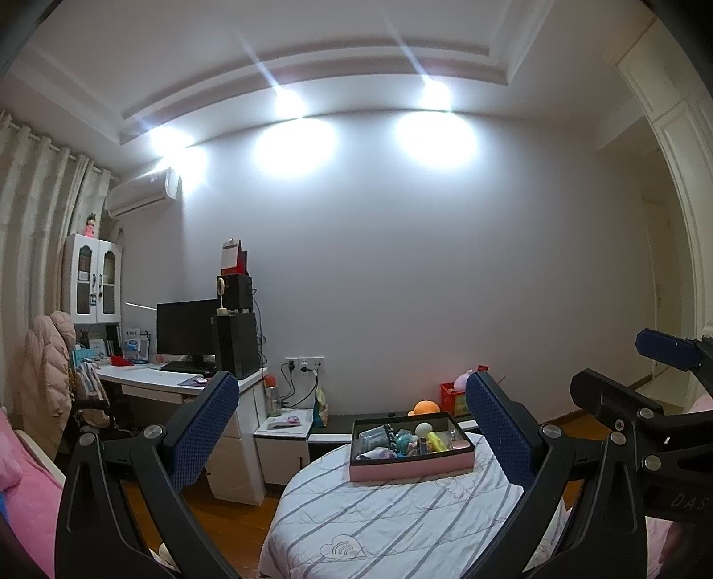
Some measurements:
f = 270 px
How much distance lies between the point at x=377, y=317 and the point at x=434, y=195, point to point?
(1) 1.6 m (2) 0.5 m (3) 0.9 m
(3)
Can you measure the point at x=377, y=112 to the point at x=218, y=91?
(1) 2.5 m (2) 5.1 m (3) 1.2 m (4) 10.5 m
(3)
please estimate depth for the point at x=333, y=224
(1) 1.7 m (2) 3.0 m
(1)
Estimate the camera's range to the point at x=554, y=217.
(1) 1.7 m (2) 0.8 m
(1)
what depth is the point at x=152, y=289 at
(1) 1.2 m (2) 1.8 m
(2)
How far into the scene is the point at x=218, y=91, counting from the camera?
(1) 2.6 m (2) 1.4 m (3) 4.9 m
(2)
what is distance of the point at x=377, y=112 to the camera
(1) 7.3 m (2) 1.8 m (3) 14.9 m (4) 3.6 m
(2)
